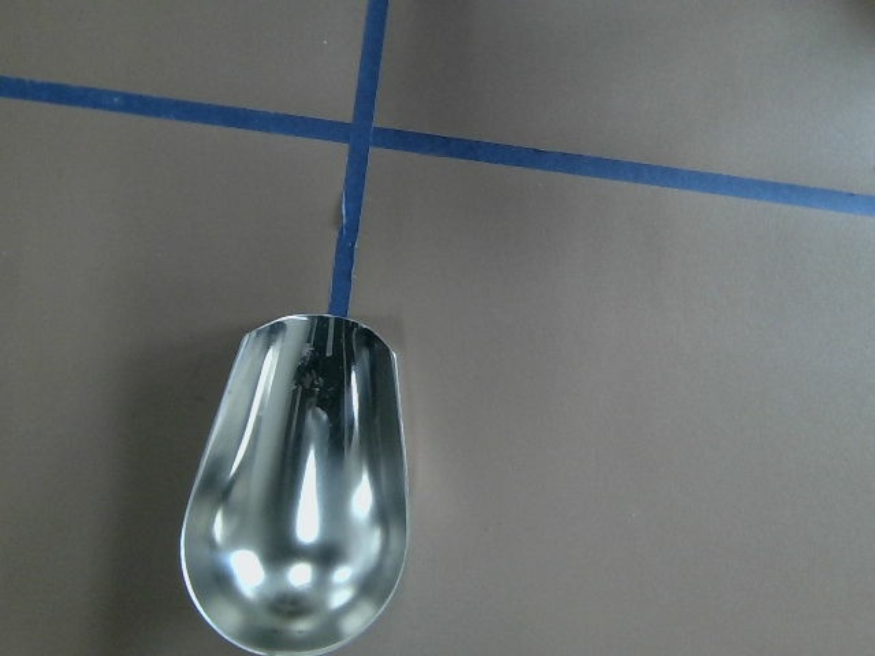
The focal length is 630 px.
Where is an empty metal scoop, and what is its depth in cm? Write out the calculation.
Location: (300, 492)
Opposite edges: (193, 485), (406, 485)
Apparent size = 406 - 193 = 213 px
Physical size: about 9.5 cm
Depth = focal length * physical size / apparent size = 630 * 9.5 / 213 = 28.1 cm
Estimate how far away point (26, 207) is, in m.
0.304
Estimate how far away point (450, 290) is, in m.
0.314
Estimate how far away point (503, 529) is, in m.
0.319
